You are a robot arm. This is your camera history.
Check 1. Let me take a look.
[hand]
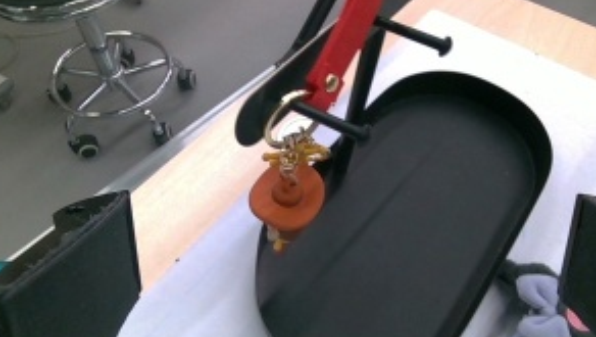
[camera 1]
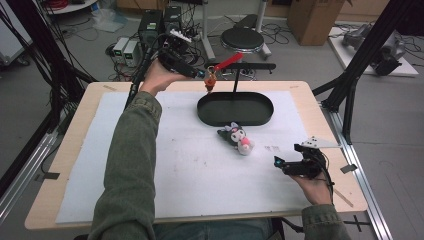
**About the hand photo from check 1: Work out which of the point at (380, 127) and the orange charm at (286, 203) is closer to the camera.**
The orange charm at (286, 203).

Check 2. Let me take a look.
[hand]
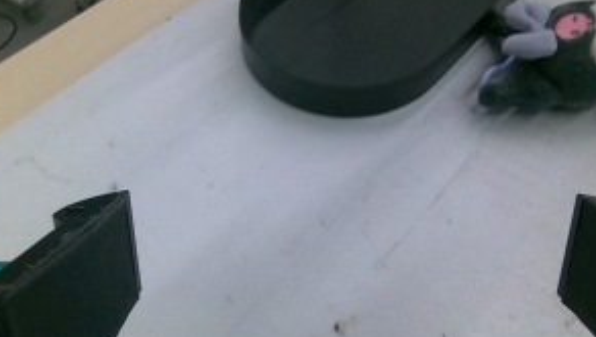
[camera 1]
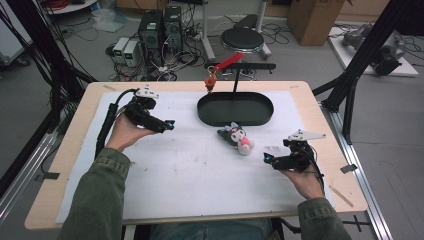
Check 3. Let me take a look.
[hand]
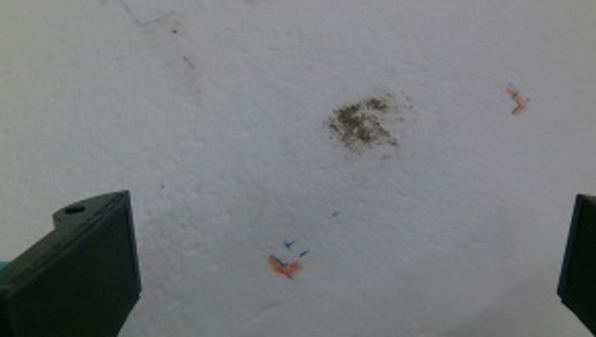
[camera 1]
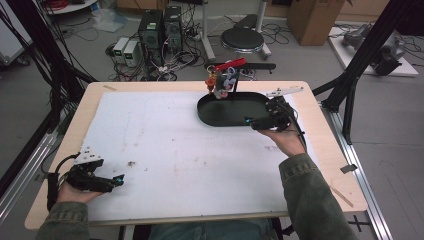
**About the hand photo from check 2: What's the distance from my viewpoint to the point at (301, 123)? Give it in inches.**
11.4 inches.

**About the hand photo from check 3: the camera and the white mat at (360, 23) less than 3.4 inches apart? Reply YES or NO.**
NO.

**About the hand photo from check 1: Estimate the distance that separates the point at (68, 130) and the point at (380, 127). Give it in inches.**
38.3 inches.

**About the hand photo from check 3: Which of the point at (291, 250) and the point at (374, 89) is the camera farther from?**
The point at (374, 89).

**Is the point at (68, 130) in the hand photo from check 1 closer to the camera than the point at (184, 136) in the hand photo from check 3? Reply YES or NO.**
NO.

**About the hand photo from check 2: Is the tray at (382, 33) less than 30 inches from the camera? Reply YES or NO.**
YES.

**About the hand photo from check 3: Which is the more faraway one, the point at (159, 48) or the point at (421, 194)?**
The point at (159, 48).

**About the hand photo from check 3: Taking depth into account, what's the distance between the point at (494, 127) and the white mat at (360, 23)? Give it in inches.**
2.5 inches.

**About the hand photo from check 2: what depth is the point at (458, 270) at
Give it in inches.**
9.1 inches.

